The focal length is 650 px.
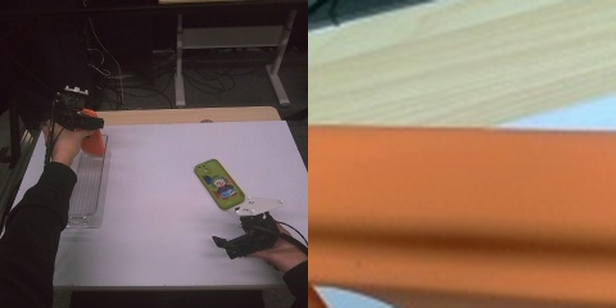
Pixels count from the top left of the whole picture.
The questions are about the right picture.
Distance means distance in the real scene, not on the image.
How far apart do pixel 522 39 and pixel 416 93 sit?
6.0 cm

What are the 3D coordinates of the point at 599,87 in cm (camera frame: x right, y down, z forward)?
(6.5, -3.1, 30.2)

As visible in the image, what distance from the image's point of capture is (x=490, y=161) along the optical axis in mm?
60

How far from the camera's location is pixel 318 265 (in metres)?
0.061

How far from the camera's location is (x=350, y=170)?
6.2cm

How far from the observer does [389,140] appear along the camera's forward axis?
2.49 inches

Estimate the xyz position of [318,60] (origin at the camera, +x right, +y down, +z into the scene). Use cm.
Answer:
(-7.3, -4.8, 33.4)

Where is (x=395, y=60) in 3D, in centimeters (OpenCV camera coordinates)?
(-3.3, -4.7, 32.8)

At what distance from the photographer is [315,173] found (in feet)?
0.206

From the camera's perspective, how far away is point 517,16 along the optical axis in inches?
13.07

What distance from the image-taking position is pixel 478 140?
6.2 centimetres

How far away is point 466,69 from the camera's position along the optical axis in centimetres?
31.9

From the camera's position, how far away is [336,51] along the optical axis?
0.336 m
